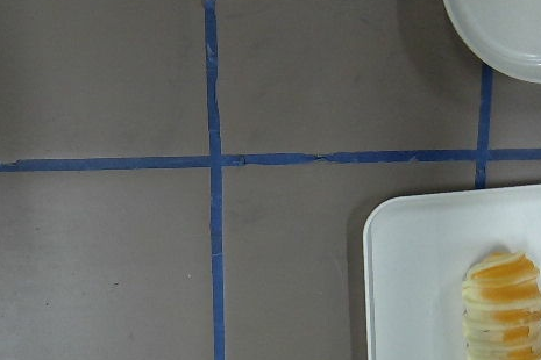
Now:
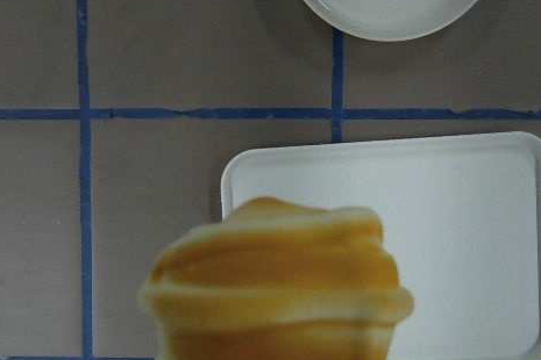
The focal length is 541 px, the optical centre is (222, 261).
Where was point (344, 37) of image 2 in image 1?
[494, 75]
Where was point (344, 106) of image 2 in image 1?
[490, 146]
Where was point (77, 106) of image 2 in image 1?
[207, 152]
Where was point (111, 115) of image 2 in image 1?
[243, 162]
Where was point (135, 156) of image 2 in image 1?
[269, 204]
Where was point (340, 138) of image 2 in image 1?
[484, 181]
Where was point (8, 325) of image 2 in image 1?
out of view
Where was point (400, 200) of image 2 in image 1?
out of view
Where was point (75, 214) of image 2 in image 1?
[205, 265]
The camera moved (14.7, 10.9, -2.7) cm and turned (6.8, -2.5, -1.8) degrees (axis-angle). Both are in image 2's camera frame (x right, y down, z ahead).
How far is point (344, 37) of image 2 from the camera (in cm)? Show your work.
Match in image 1: (494, 75)
Lens distortion: small
With the camera's turn undone = (494, 75) rotated by (-6.8, 2.5, 1.8) degrees = (520, 150)
Disparity in x = 520 − 344 = 176 px
Pixels from centre = 520 − 222 = 298 px
Depth = (focal length × move right − pixels from centre × move ahead) / disparity = (541 × 14.7 − 298 × (-2.7)) / 176 = (7952.7 − (-804.6)) / 176 = 8757.3 / 176 = 49.8 cm
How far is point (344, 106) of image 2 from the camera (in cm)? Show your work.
Match in image 1: (490, 146)
Lens distortion: small
With the camera's turn undone = (490, 146) rotated by (-6.8, 2.5, 1.8) degrees = (518, 219)
Disparity in x = 518 − 344 = 174 px
Pixels from centre = 518 − 222 = 296 px
Depth = (focal length × move right − pixels from centre × move ahead) / disparity = (541 × 14.7 − 296 × (-2.7)) / 174 = (7952.7 − (-799.2)) / 174 = 8751.9 / 174 = 50.3 cm
